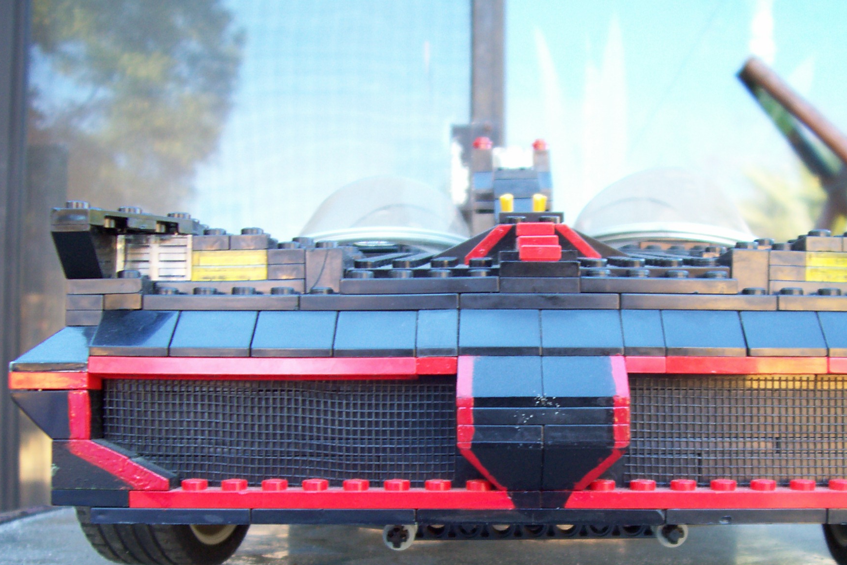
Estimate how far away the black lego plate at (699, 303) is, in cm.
22.9
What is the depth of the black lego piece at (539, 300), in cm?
22.8
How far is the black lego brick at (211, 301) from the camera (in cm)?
22.6
